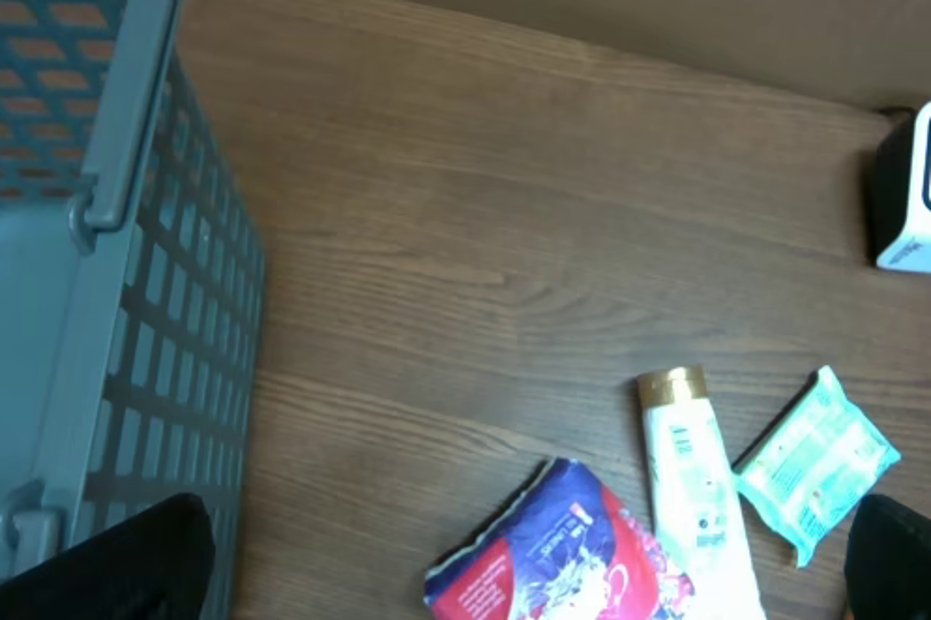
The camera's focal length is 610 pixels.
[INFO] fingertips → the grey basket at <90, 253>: 185 millimeters.
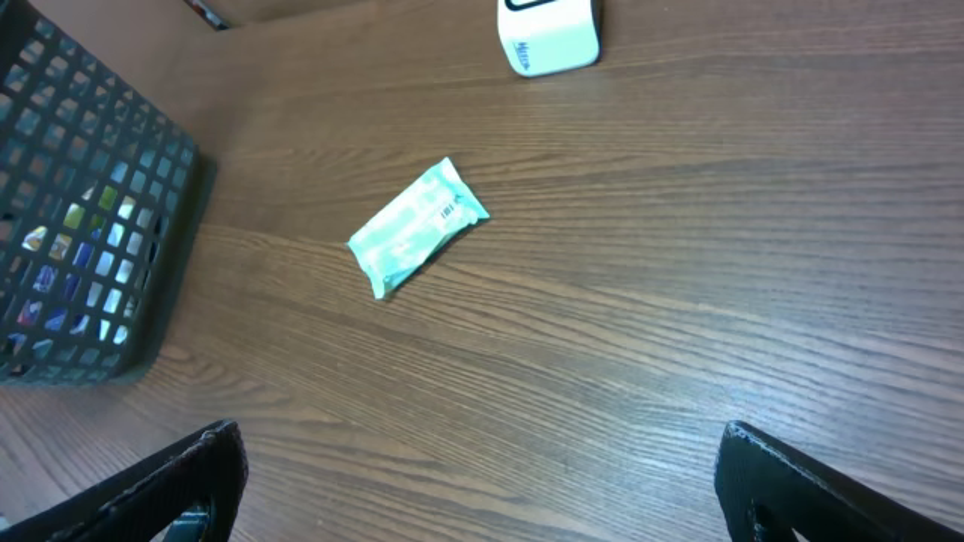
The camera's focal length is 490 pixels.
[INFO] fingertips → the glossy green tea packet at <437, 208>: 376 millimeters.
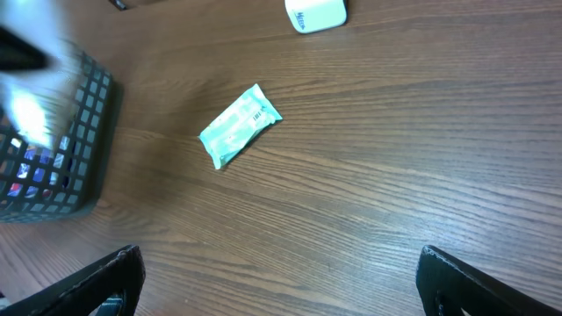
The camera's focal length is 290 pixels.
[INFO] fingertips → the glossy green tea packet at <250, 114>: 369 millimeters.
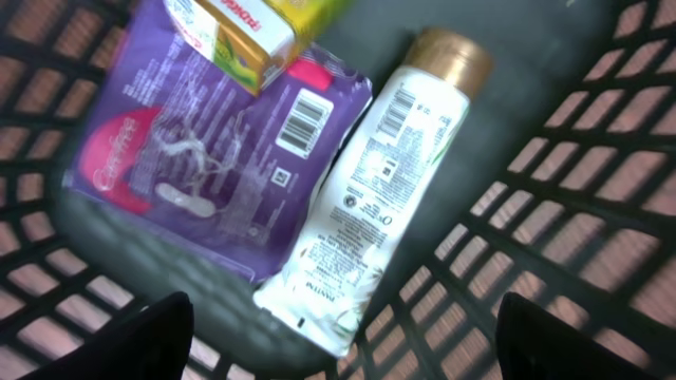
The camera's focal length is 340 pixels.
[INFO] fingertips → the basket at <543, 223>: 131 millimeters.
